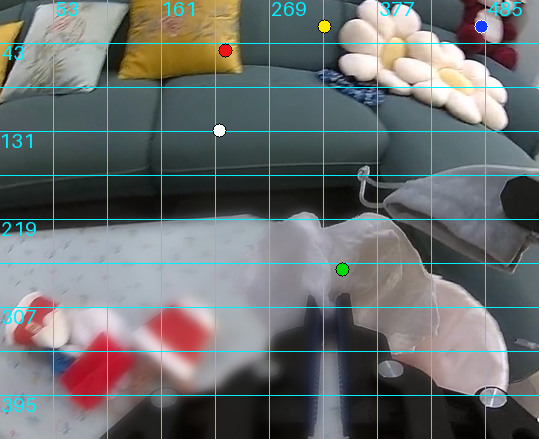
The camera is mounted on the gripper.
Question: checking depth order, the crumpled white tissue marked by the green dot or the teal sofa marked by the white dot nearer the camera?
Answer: The crumpled white tissue is nearer the lens.

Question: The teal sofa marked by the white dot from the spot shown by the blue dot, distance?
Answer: About 1.514 m.

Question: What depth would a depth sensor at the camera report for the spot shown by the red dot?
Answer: Roughly 1.036 m.

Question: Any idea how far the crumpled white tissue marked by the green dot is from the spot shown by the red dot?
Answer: They're about 1.110 m apart.

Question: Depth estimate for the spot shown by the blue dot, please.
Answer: That's 1.280 m.

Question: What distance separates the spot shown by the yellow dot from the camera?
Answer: Its depth is about 1.224 m.

